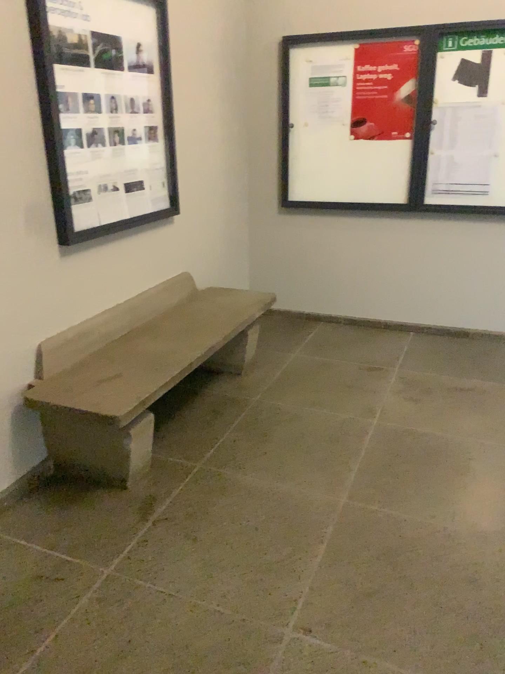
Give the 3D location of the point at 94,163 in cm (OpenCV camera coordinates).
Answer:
(-74, -78, 262)

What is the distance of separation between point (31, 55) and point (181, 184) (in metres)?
1.29

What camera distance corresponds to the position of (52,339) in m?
2.50

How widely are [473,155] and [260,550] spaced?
2.81m

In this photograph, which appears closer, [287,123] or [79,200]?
[79,200]

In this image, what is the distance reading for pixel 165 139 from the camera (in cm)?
313

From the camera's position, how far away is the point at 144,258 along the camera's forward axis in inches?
124

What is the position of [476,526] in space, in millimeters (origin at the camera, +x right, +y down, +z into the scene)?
(869, 761, 2158)

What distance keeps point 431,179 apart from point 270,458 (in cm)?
224

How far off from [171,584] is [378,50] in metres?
3.34

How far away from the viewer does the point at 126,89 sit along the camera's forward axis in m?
2.78

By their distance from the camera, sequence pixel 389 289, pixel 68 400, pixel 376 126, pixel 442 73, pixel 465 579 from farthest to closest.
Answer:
pixel 389 289 → pixel 376 126 → pixel 442 73 → pixel 68 400 → pixel 465 579

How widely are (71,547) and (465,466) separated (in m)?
1.71

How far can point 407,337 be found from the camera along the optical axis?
4.00 meters

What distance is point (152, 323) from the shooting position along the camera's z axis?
3.07 m

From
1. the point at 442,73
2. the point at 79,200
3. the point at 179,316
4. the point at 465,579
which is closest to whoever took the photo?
the point at 465,579

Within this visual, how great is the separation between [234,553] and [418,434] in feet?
3.93

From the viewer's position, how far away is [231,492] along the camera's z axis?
7.84 feet

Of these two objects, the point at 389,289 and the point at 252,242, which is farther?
the point at 252,242

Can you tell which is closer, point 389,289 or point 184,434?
point 184,434

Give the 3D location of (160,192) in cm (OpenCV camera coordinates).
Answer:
(-52, -78, 317)

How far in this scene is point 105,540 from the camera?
6.97 ft

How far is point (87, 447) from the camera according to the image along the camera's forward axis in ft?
7.96
